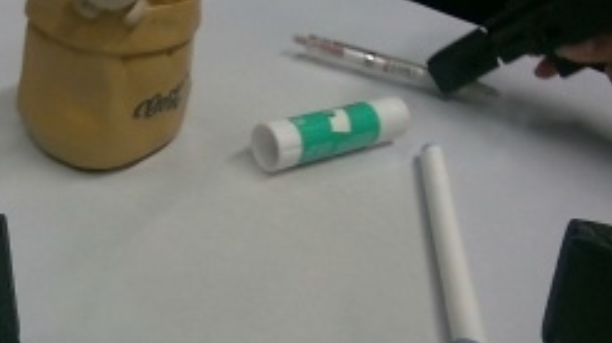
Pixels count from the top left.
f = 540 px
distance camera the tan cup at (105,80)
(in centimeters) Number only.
22.5

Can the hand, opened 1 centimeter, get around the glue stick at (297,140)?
Nope

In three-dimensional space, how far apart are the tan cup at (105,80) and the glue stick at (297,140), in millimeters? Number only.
99

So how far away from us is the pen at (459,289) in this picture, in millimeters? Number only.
224

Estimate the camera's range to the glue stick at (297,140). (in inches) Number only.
10.6

